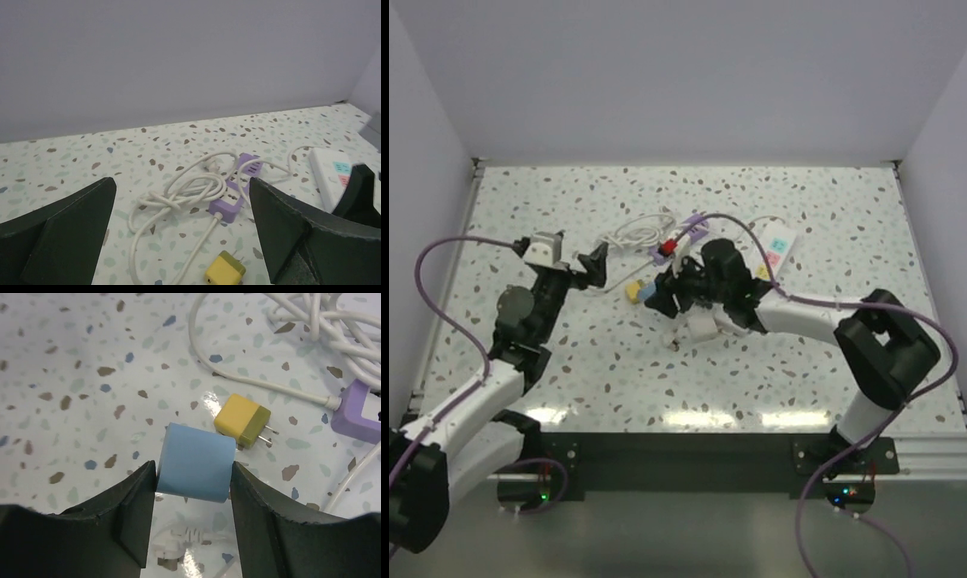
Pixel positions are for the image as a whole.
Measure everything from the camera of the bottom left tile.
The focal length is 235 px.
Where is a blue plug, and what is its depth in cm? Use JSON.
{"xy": [195, 462], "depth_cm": 13.3}
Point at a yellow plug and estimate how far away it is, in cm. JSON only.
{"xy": [241, 420], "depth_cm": 22.8}
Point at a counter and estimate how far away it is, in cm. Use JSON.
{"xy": [72, 365], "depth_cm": 32.0}
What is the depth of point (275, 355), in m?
0.27
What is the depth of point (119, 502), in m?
0.08
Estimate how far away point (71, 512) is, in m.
0.07
